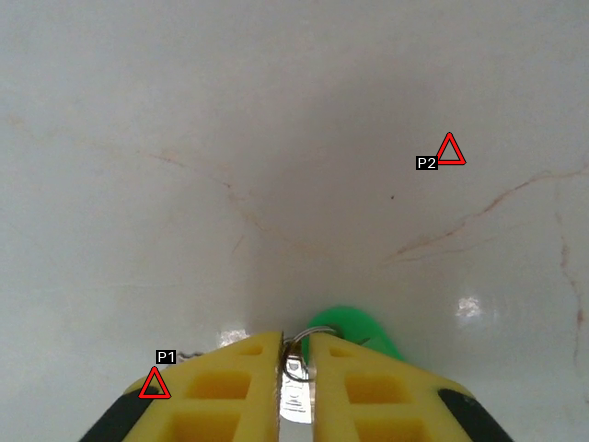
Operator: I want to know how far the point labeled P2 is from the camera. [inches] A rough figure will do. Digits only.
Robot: 3
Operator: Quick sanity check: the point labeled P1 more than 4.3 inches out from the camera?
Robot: nope
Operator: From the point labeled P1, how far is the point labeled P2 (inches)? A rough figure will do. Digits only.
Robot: 3
